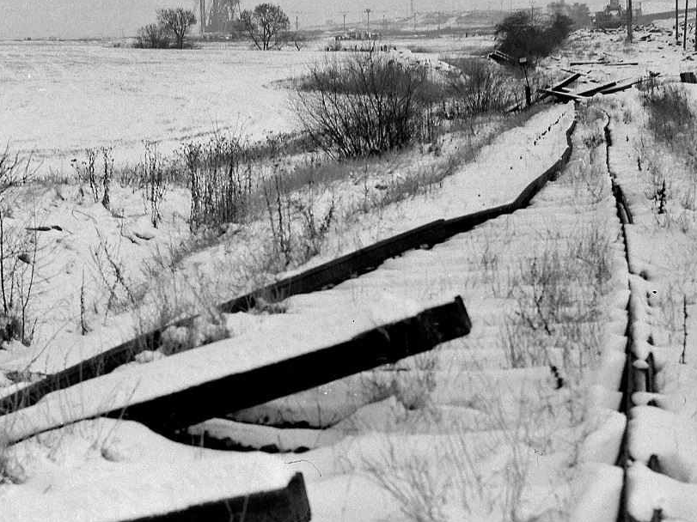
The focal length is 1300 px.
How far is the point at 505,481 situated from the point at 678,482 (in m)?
0.52

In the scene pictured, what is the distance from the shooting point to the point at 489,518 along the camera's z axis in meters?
3.94

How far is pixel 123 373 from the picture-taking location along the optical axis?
562cm

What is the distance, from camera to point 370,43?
25301mm

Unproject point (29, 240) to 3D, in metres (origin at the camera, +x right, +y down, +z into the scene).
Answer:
(-3.06, -0.20, 12.34)

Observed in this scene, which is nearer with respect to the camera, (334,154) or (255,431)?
(255,431)

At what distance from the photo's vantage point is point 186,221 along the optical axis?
1494 cm

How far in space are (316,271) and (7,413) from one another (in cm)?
286

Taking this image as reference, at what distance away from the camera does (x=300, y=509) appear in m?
3.63

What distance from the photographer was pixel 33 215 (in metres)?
14.3

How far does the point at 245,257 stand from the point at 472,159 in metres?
8.90

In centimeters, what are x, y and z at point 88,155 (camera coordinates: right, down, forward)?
(-480, -195, 2386)

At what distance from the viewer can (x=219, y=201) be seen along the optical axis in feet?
48.8

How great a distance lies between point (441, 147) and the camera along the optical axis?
71.1 feet

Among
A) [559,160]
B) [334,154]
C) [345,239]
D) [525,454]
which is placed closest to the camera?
[525,454]

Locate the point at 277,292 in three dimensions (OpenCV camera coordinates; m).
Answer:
(-0.42, 0.19, 7.70)

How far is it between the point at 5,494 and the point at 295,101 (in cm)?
3180

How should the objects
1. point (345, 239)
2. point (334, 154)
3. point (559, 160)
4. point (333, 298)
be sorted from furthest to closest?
point (334, 154) > point (559, 160) > point (345, 239) > point (333, 298)

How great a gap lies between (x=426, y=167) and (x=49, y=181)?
515 cm

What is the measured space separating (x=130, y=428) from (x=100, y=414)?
0.74 feet

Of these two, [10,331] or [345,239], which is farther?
[345,239]

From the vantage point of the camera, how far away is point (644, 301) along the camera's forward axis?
7.25 m
